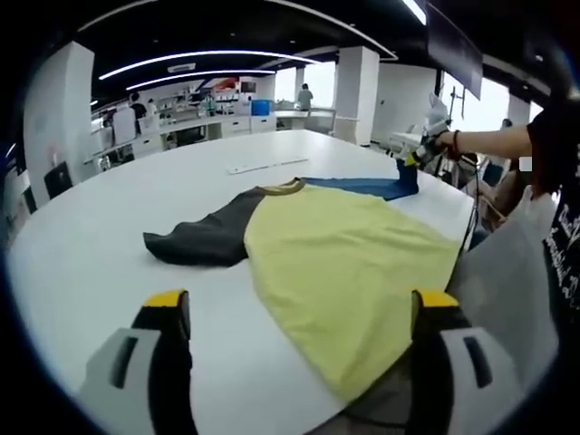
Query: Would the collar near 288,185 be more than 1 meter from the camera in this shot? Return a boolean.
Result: False
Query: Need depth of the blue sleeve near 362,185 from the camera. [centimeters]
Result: 50.0 centimeters
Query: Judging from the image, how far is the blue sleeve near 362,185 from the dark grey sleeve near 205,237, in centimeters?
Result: 40.9 centimeters
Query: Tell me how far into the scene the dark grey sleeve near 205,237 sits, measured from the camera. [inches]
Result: 10.8 inches
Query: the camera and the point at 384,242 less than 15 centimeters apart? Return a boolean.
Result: False
